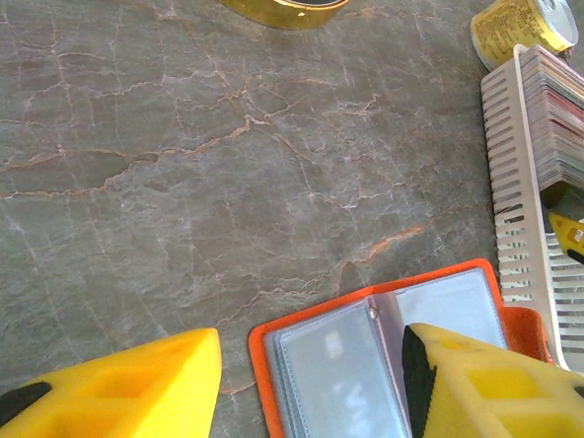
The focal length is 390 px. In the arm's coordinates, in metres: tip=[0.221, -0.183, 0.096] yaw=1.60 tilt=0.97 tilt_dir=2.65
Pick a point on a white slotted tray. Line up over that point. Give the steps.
White slotted tray: pixel (576, 300)
Where the gripper would land: (190, 343)
Error right in the picture ~ 0.315 m
Error up in the picture ~ 0.030 m
Picture right, in the arm's axes = (cos(yaw), sin(yaw)) = (cos(1.60), sin(1.60)) = (-0.029, 1.000)
Picture up, in the arm's axes = (-sin(yaw), cos(yaw)) = (-1.000, -0.029)
Move = error right * picture right + error up * picture up = 0.315 * (-0.029, 1.000) + 0.030 * (-1.000, -0.029) = (-0.039, 0.314) m
Goal = tip + move = (0.221, -0.183) + (-0.039, 0.314) = (0.182, 0.131) m
Length of the move = sqrt((-0.039)**2 + 0.314**2) = 0.316 m
Already lined up (within 0.02 m)? 0.316 >= 0.02, so no
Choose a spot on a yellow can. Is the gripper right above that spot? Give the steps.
Yellow can: pixel (532, 16)
Where the gripper would land: (190, 343)
Error right in the picture ~ 0.253 m
Error up in the picture ~ 0.263 m
Picture right, in the arm's axes = (cos(yaw), sin(yaw)) = (cos(1.60), sin(1.60)) = (-0.029, 1.000)
Picture up, in the arm's axes = (-sin(yaw), cos(yaw)) = (-1.000, -0.029)
Move = error right * picture right + error up * picture up = 0.253 * (-0.029, 1.000) + 0.263 * (-1.000, -0.029) = (-0.270, 0.245) m
Goal = tip + move = (0.221, -0.183) + (-0.270, 0.245) = (-0.049, 0.062) m
Length of the move = sqrt((-0.270)**2 + 0.245**2) = 0.365 m
Lined up (within 0.02 m)? 0.365 >= 0.02, so no
